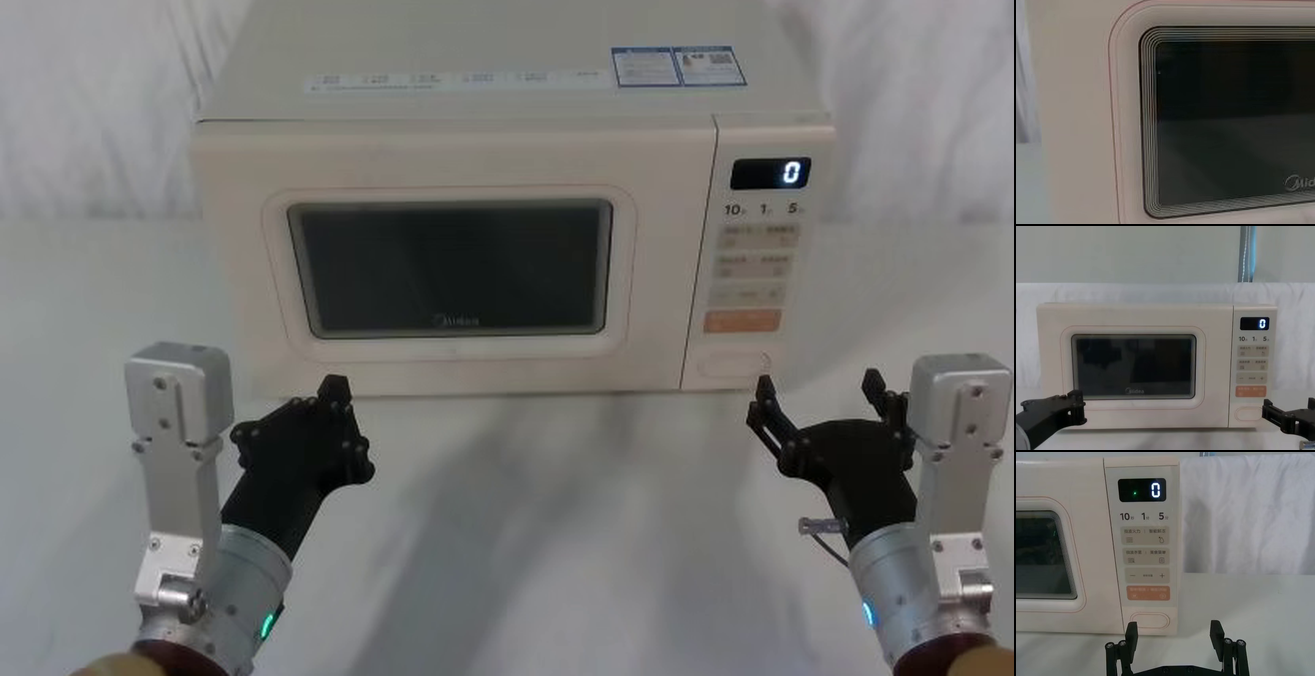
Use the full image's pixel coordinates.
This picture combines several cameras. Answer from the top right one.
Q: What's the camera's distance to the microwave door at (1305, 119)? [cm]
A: 26.7 centimetres
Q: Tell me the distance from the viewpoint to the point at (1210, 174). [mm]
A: 274 millimetres
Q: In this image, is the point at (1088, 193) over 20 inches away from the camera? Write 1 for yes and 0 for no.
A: 0
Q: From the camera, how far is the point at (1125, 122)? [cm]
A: 24.7 centimetres
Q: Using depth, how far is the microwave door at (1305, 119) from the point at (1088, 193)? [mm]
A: 142 millimetres
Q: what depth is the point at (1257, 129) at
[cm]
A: 26.6 centimetres
